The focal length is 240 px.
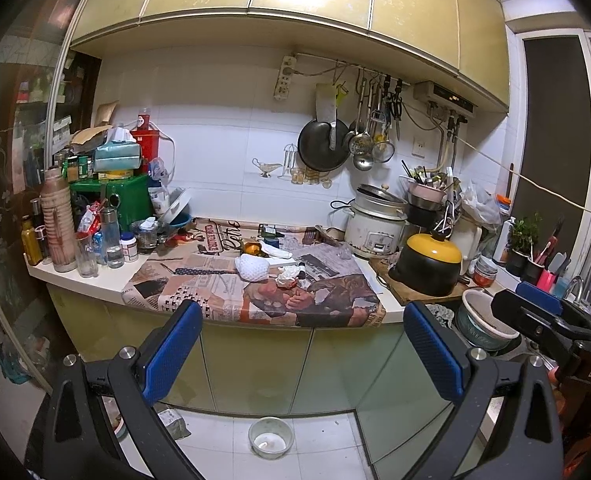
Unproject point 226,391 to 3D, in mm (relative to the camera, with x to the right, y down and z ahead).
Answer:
(-272, 586, 775)

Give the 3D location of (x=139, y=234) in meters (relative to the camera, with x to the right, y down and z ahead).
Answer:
(-0.531, -0.017, 0.699)

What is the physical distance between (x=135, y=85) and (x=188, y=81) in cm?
27.8

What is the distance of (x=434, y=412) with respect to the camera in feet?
1.59

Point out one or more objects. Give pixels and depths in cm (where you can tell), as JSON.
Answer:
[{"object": "white wrapper", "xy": [277, 252], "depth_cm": 85.1}, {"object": "white foam net", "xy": [255, 267]}, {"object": "crumpled red-stained tissue", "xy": [289, 276], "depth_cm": 68.3}, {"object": "orange peel", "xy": [251, 248]}]

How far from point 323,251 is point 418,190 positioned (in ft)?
1.66

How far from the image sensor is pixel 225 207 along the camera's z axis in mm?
1045

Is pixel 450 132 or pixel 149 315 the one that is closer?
pixel 149 315

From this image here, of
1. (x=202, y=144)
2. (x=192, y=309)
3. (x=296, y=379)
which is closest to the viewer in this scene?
(x=192, y=309)

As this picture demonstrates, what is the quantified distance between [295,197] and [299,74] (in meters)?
0.54

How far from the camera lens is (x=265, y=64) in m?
0.80

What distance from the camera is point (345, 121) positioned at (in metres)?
0.92

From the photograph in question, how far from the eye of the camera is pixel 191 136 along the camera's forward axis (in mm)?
897

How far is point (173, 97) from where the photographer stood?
810 mm

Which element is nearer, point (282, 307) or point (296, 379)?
point (282, 307)

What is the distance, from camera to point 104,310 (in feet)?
1.82

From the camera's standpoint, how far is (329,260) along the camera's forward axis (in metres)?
0.92

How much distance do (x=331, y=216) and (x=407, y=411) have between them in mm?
899
